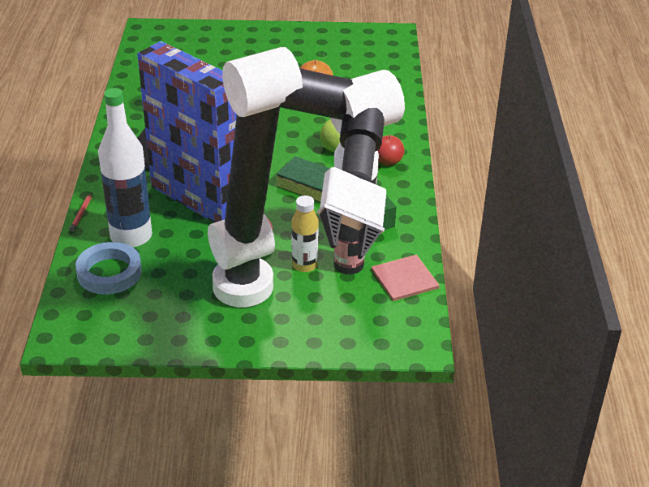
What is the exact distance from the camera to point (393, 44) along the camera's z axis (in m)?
2.554

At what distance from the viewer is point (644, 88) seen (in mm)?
4063

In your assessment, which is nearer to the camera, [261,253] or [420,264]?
[261,253]

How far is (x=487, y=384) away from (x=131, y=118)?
119.3 cm

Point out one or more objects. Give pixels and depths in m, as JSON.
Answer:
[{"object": "box", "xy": [186, 128], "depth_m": 1.938}, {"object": "bottle", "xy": [304, 235], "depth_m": 1.874}]

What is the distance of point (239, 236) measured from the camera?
176.7 centimetres

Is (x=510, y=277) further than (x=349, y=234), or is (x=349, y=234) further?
(x=510, y=277)

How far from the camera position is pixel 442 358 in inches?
69.61

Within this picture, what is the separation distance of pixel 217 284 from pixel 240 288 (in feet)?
0.133

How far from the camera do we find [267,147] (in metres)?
1.607

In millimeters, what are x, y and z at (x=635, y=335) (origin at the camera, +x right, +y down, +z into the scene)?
(868, 257, 3050)

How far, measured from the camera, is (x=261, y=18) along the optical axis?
444.0cm

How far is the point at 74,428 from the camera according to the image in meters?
2.762

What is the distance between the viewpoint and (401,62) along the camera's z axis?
2492mm

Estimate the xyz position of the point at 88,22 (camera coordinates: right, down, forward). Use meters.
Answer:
(-0.947, -0.888, 4.392)

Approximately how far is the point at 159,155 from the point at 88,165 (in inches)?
7.90

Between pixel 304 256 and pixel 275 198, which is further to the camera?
pixel 275 198

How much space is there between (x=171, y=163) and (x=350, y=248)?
0.389 meters
